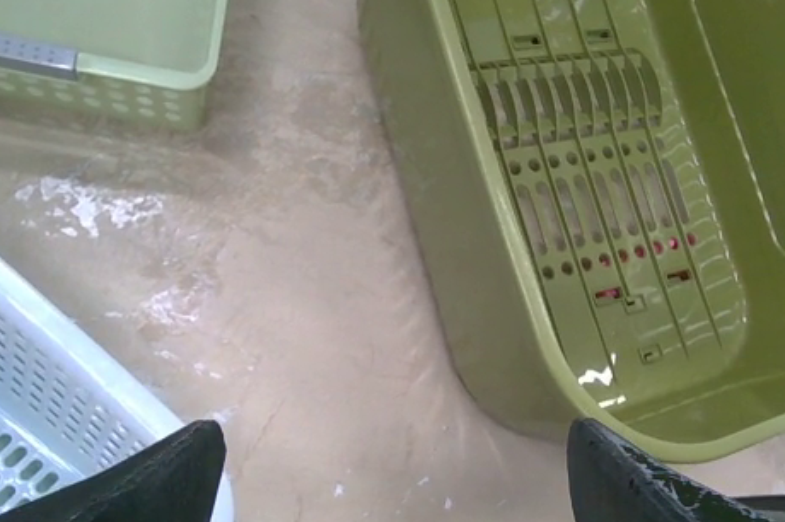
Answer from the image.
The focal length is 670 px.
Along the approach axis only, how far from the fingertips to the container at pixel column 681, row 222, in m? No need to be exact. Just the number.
0.31
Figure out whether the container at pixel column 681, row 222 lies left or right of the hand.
right
